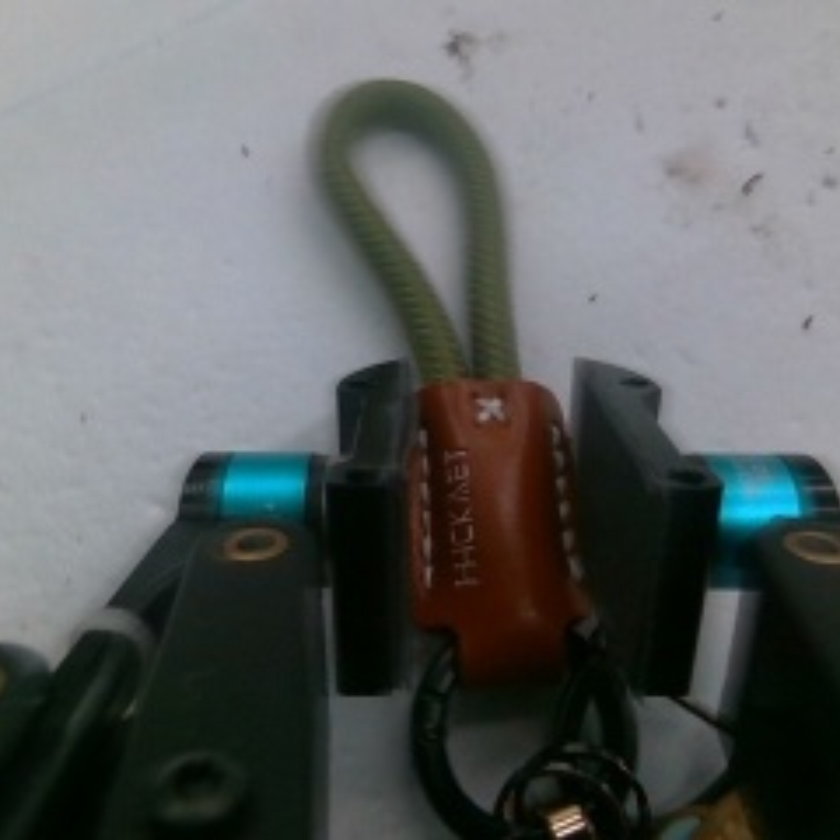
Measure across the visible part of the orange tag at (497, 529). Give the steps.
Actual span ≈ 3.6 cm
Edges: (492, 384), (503, 682)
Span in the image = √((503 − 492)² + (682 − 384)²) = 298 px
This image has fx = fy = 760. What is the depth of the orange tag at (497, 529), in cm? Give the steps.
Depth = focal length × actual span / span in the image = 760 × 3.6 / 298 = 9.2 cm
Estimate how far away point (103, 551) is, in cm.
10.9
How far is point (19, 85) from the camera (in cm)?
14.8
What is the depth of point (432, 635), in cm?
9.0
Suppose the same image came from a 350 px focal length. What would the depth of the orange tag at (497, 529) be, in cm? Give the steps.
Depth = focal length × actual span / span in the image = 350 × 3.6 / 298 = 4.2 cm
